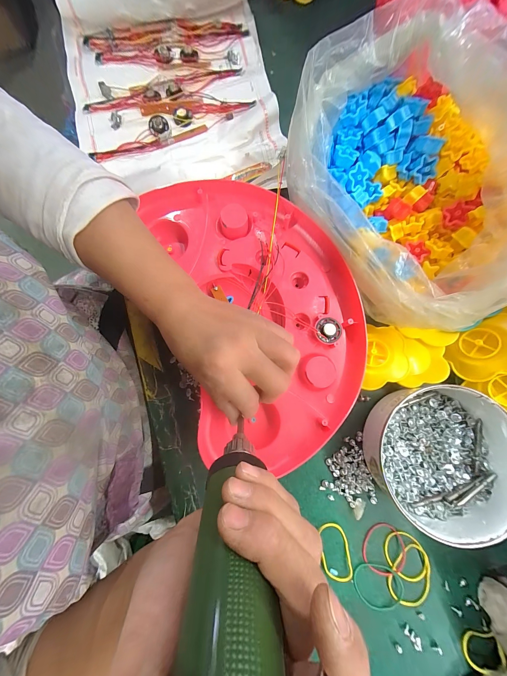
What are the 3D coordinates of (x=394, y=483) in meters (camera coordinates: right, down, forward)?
(0.151, 0.155, 0.255)

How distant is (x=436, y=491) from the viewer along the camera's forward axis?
0.835ft

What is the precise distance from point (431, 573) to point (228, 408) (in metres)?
0.287

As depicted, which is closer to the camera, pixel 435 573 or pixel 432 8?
pixel 432 8

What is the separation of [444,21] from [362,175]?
0.360ft

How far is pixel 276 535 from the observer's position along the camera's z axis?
0.106 m

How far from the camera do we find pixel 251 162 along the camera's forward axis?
1.115ft

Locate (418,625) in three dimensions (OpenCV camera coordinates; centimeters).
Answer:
(17.3, 30.0, 25.0)

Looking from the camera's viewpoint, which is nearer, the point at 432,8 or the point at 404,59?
the point at 432,8

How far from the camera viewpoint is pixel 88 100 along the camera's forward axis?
0.363 metres

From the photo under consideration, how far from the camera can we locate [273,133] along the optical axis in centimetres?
34.5

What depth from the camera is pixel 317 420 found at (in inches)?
10.11

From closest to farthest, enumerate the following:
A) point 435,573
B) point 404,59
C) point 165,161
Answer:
point 404,59
point 435,573
point 165,161

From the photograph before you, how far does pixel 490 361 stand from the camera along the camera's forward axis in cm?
25.4

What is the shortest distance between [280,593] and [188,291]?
0.201 metres

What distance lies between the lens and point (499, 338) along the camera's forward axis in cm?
25.2

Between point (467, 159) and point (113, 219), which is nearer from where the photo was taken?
point (113, 219)

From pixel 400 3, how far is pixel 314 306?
0.255 metres

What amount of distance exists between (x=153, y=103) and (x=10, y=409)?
1.483ft

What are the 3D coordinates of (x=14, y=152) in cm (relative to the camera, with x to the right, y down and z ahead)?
(-17.7, -13.7, 17.7)

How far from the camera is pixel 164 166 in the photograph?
1.127 feet

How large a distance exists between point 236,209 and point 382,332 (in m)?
0.229

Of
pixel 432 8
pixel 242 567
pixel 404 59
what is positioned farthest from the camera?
pixel 404 59
